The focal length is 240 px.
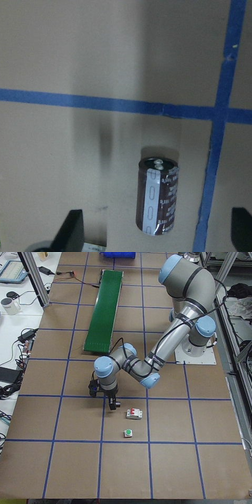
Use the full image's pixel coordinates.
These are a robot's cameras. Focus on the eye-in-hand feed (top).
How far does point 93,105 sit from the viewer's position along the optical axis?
0.622 ft

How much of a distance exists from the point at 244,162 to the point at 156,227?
3.26 inches

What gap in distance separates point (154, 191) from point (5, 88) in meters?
0.141

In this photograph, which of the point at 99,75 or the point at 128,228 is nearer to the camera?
the point at 99,75

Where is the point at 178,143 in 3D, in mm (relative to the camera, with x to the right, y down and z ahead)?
(41, 14, 187)

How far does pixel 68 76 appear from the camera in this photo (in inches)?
7.37

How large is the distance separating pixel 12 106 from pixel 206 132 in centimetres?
15.5

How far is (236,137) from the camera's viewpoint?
17.9 cm

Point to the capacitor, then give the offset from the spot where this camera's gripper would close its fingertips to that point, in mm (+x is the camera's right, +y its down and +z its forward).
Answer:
(158,195), offset (3, -10, 8)

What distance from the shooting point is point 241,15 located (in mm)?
159

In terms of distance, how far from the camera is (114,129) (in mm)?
192

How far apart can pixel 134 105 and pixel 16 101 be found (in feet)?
0.313

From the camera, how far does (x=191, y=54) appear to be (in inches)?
6.68

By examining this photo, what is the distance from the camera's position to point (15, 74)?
0.193 metres

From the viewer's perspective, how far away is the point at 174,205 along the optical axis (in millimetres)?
179

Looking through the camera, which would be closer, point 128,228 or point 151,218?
point 151,218

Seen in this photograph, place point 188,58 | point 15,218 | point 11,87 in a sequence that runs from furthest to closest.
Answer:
1. point 15,218
2. point 11,87
3. point 188,58

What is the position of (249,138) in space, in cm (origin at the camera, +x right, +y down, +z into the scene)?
(9.2, 1.0, 17.8)
